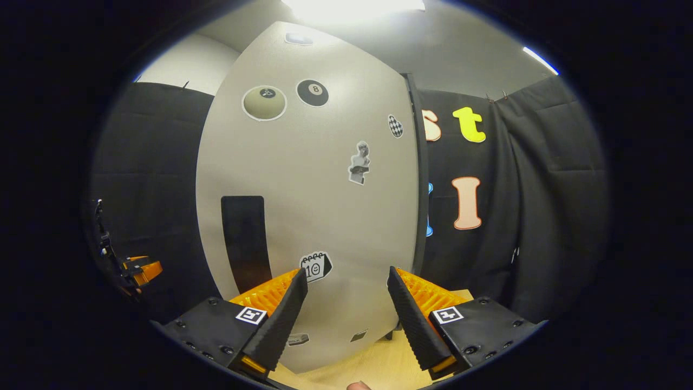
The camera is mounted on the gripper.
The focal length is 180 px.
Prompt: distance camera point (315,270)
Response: Approximately 16.7 cm

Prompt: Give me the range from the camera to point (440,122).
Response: Approximately 79.0 cm

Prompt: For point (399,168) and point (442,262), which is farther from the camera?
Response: Point (442,262)

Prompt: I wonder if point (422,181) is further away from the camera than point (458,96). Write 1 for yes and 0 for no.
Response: 0

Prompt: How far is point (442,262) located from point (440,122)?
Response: Approximately 85.7 cm

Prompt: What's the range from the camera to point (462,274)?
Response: Approximately 69.1 cm

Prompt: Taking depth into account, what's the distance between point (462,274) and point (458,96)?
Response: Approximately 123.9 cm

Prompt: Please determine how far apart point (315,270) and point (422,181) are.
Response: Approximately 26.1 cm

